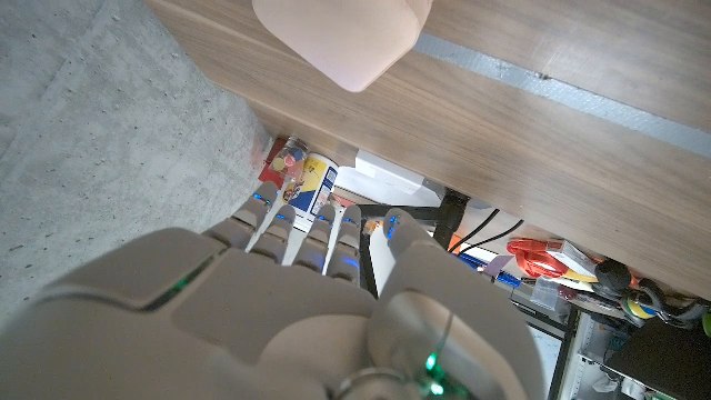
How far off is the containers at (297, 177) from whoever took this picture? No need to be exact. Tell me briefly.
The containers at (297, 177) sits about 28 in away.

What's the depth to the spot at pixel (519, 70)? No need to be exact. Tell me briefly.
The depth is 7 in.

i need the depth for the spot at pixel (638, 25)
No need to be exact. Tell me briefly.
Roughly 5 in.

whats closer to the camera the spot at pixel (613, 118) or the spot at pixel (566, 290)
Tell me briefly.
The spot at pixel (613, 118).

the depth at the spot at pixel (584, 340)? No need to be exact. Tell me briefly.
It's 69 in away.

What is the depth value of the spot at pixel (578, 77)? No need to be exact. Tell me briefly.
7 in, roughly.

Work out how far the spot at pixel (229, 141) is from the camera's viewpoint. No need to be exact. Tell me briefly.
About 24 in from the camera.

